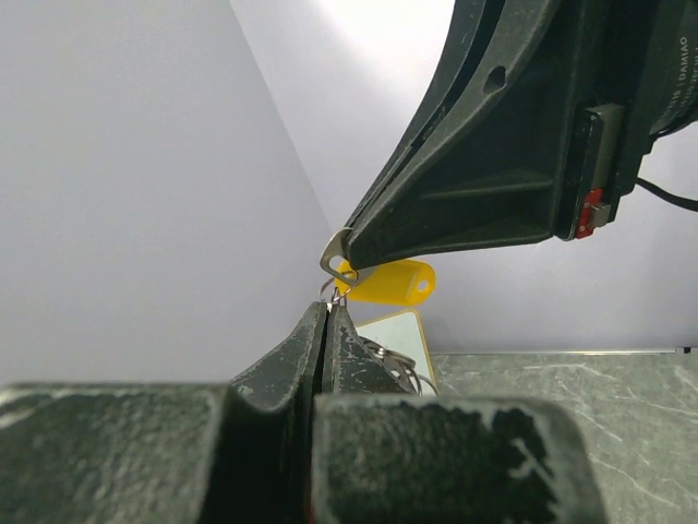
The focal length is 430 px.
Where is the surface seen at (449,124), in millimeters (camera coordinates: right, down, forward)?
(35, -47, 144)

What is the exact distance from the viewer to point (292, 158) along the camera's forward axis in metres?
0.964

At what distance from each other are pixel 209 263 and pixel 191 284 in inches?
2.10

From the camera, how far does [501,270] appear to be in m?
0.815

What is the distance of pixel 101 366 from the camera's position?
64.8cm

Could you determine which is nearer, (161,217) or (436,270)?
(161,217)

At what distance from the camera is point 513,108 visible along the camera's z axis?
14.5 cm

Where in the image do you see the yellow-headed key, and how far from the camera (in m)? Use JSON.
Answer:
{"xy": [389, 283], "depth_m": 0.188}

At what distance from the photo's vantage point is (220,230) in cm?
82.1

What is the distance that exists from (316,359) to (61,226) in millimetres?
682

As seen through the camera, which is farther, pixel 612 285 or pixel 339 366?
pixel 612 285

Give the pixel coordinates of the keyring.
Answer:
[331,290]

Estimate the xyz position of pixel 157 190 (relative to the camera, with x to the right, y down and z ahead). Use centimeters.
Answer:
(-33.1, -13.0, 74.0)

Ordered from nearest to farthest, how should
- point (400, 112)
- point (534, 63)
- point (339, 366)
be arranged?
point (339, 366), point (534, 63), point (400, 112)

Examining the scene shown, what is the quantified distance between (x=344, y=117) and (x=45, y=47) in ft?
1.649

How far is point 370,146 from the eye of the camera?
0.860 m

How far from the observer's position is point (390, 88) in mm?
780

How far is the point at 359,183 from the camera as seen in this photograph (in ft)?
3.003

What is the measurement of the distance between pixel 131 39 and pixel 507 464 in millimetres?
895
